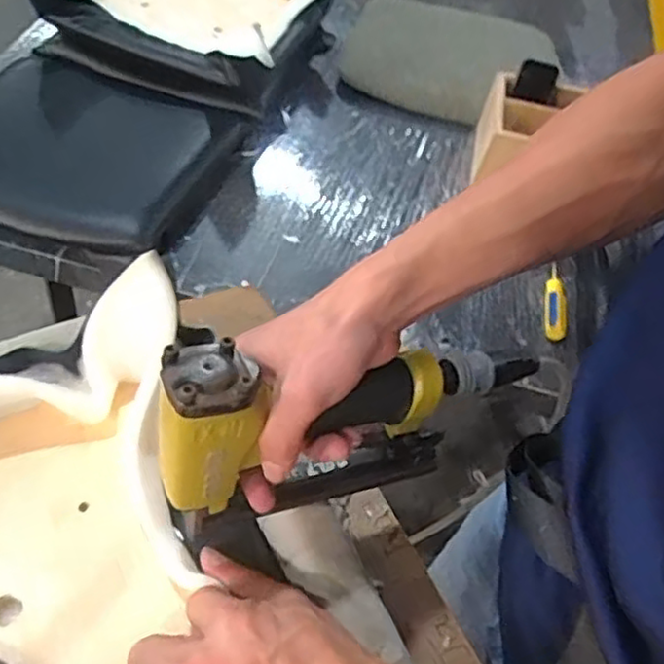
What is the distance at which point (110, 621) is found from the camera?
0.401 metres

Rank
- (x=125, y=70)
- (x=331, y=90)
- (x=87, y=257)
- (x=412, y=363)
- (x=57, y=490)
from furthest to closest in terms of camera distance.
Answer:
(x=331, y=90)
(x=125, y=70)
(x=87, y=257)
(x=57, y=490)
(x=412, y=363)

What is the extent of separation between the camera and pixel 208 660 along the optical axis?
0.362 metres

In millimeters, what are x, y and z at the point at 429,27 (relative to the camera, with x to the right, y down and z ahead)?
(222, -698, 1561)

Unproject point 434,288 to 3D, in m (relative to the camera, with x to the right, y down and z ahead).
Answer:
(0.056, -0.025, 0.387)

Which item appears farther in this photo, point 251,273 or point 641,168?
point 251,273

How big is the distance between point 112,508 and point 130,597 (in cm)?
6.1

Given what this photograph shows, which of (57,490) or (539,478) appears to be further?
(57,490)

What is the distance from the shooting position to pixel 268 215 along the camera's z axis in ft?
3.828

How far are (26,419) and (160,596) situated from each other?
18.0 cm

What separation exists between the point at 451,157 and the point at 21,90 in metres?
0.816

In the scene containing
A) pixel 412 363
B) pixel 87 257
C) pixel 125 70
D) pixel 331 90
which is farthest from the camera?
pixel 331 90

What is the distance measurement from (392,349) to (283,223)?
0.790m

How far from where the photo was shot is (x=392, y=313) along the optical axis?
38.5 cm

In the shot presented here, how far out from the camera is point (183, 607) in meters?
0.408

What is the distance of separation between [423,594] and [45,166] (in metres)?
1.013

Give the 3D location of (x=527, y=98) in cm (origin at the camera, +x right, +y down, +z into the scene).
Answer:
(35.4, -42.8, 127.0)

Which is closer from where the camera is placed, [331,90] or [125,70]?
[125,70]

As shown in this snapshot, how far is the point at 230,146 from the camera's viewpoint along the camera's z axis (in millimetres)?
1211

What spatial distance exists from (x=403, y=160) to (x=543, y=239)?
38.68 inches

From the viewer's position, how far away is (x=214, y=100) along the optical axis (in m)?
1.230

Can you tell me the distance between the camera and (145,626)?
40.2cm

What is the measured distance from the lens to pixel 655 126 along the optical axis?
375 millimetres
